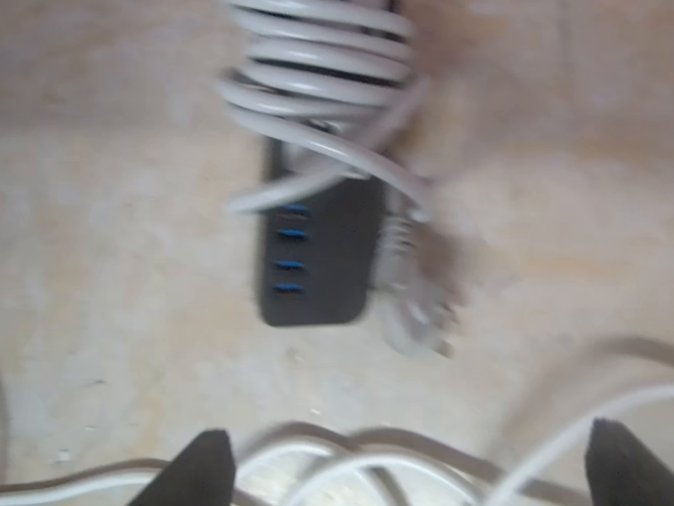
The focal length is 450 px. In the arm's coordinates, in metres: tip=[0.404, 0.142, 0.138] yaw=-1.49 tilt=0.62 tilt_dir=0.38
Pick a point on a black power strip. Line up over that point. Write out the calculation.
Black power strip: pixel (318, 238)
Where the gripper would land: (463, 357)
Gap right in the image ≈ -0.057 m
Gap up in the image ≈ 0.051 m
Image right, in the arm's axes = (cos(yaw), sin(yaw)) = (cos(-1.49), sin(-1.49)) = (0.081, -0.997)
Image up, in the arm's axes = (-sin(yaw), cos(yaw)) = (0.997, 0.081)
Move = gap right × image right + gap up × image up = -0.057 × (0.081, -0.997) + 0.051 × (0.997, 0.081) = (0.046, 0.061) m
New position = tip + move = (0.404, 0.142) + (0.046, 0.061) = (0.450, 0.203) m
Distance to move = √(0.046² + 0.061²) = 0.076 m
Already lined up (within 0.02 m)? 0.076 ≥ 0.02, so no
